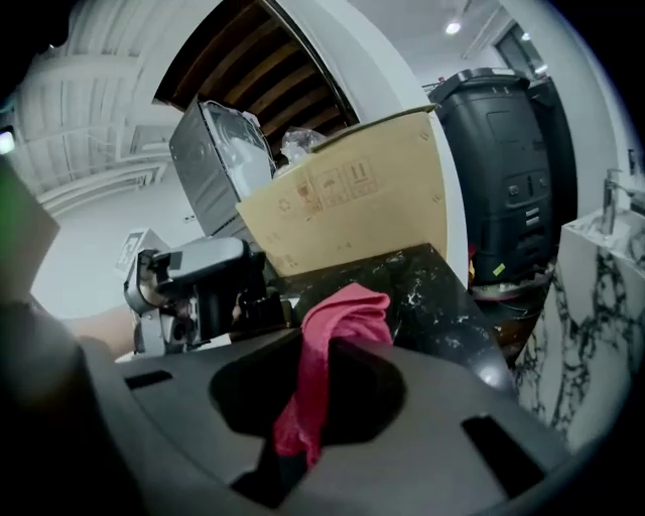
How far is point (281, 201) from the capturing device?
0.35 metres

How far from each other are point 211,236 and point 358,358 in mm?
1168

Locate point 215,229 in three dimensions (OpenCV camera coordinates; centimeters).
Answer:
(-65.4, -18.6, 89.6)

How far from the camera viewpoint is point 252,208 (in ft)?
1.28

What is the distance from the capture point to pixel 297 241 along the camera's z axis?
400mm

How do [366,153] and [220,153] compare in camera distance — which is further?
[220,153]

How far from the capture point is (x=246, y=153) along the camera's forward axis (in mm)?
765

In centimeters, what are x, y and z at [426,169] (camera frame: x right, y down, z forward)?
(21.0, -16.4, 22.3)

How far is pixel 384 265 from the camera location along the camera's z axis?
0.973ft

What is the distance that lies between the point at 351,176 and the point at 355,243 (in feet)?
0.49

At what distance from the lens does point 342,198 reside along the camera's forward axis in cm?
29.9

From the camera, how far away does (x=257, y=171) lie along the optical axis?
32.13 inches

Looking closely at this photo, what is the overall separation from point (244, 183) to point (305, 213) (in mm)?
603

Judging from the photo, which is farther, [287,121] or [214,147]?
[287,121]

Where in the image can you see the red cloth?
(348,315)

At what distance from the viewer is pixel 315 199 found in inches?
12.49

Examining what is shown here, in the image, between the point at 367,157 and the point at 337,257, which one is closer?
the point at 367,157

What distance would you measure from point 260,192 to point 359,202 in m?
0.24
